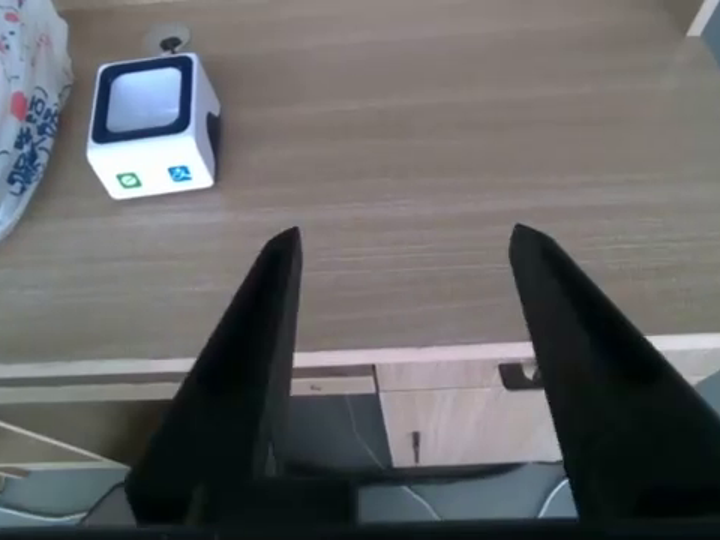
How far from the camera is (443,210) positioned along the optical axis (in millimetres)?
395

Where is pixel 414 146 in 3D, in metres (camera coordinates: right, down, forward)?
(0.048, -0.110, 0.433)

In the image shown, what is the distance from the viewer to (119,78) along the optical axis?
42.2 cm

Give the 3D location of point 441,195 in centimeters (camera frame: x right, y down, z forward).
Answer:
(6.7, -6.1, 40.3)

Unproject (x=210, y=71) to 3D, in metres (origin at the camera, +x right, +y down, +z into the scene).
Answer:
(-0.155, -0.207, 0.508)

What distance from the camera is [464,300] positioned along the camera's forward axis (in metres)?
0.355

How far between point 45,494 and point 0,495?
0.088 metres

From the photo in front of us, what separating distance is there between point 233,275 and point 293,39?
28.8 centimetres

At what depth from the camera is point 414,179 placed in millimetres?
412

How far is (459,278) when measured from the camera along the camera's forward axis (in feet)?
1.193

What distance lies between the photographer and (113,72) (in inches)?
16.63

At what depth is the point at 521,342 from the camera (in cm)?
34.4

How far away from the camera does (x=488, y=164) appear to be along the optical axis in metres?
0.420

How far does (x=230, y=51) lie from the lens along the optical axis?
1.712ft
